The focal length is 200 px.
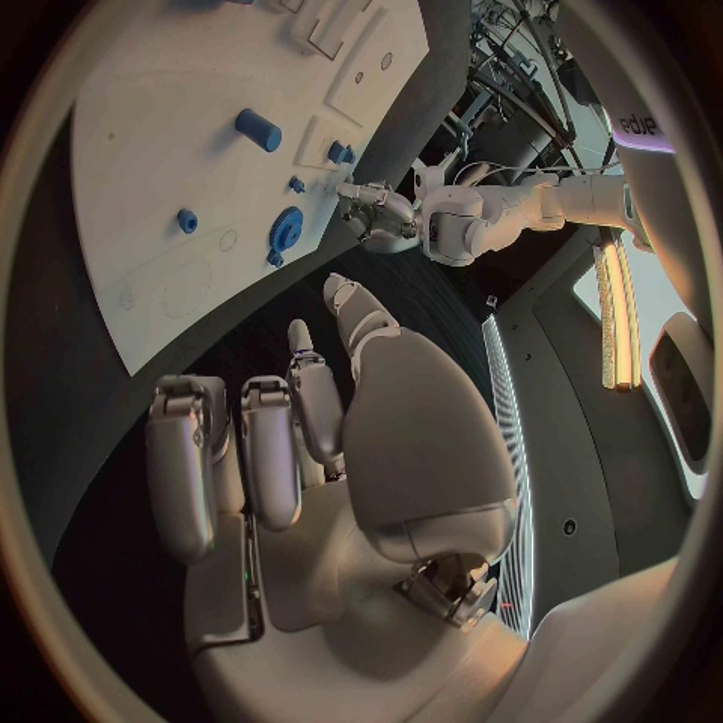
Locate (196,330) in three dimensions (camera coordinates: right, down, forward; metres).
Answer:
(-0.220, -0.035, 0.229)

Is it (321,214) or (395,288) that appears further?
(395,288)

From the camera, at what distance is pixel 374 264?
1.47 m

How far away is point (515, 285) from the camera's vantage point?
2242 millimetres

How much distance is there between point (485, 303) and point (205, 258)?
3.03 meters

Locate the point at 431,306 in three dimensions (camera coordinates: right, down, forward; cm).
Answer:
(71.0, -41.7, 180.4)

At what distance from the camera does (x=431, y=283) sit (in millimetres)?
2054

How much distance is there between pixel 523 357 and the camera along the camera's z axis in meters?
1.67

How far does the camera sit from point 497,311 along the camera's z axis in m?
2.42

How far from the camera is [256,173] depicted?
5.99 inches

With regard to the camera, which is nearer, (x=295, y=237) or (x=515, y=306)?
(x=295, y=237)

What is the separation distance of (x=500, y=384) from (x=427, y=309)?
1027 millimetres

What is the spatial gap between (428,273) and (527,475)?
73.24 inches

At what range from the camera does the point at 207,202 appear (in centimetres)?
11.9

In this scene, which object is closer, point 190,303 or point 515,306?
point 190,303

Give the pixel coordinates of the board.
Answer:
(149,167)

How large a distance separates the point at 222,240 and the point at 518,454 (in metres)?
1.84

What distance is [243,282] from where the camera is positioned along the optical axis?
261 millimetres
